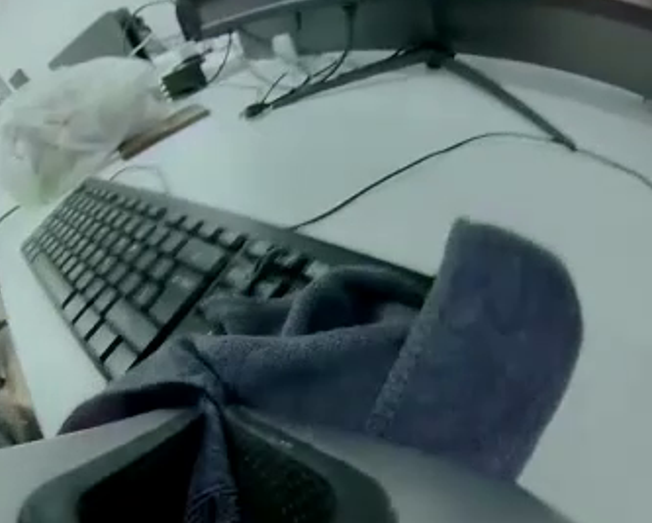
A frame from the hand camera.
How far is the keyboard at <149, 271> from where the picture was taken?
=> 170 mm from the camera.
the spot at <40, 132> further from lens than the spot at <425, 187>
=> yes
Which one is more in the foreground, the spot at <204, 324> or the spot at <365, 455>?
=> The spot at <365, 455> is closest.
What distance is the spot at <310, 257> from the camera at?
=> Its depth is about 164 mm.
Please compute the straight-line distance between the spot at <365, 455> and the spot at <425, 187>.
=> I'd say 191 mm.
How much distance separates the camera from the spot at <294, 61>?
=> Roughly 465 mm from the viewpoint.
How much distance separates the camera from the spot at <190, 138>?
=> Depth: 352 mm.
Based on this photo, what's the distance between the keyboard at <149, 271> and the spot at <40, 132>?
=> Somewhere around 371 mm.
